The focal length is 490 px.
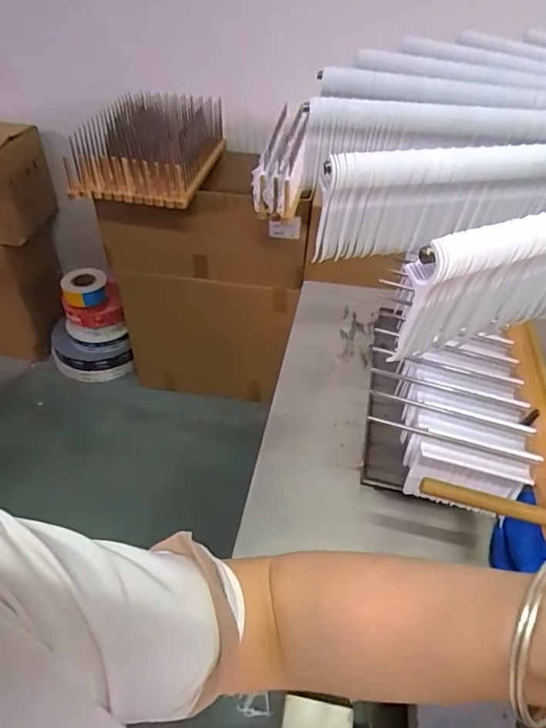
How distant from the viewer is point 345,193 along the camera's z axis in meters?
0.295

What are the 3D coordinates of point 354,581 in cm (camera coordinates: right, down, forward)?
(4.2, 11.2, 25.2)

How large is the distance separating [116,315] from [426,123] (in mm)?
1609

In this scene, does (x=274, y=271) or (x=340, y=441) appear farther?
(x=274, y=271)

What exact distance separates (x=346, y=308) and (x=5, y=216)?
1372 mm

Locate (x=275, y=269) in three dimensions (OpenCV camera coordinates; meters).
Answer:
(0.008, -0.293, 1.519)

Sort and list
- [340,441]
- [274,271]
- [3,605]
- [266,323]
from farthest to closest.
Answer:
1. [266,323]
2. [274,271]
3. [340,441]
4. [3,605]

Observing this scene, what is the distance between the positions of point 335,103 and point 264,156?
1.007 meters

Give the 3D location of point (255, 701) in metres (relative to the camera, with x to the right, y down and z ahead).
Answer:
(-0.043, 0.830, 1.204)

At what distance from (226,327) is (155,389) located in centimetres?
42.4

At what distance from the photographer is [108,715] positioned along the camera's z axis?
0.728 ft

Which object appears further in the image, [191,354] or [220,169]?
[191,354]

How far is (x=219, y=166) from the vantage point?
162.8 centimetres

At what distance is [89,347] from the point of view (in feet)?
6.289

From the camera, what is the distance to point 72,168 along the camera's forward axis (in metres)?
1.298

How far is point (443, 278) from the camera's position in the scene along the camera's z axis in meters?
0.213

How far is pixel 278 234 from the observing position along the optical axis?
4.625 ft

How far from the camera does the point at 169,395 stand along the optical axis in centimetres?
191.6

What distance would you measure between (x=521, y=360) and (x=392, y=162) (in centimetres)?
25.4

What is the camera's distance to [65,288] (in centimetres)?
175.6

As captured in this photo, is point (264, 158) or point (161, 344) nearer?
point (264, 158)

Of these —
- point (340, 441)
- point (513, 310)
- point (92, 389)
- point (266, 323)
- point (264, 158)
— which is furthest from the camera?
point (92, 389)

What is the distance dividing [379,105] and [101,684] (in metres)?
0.390
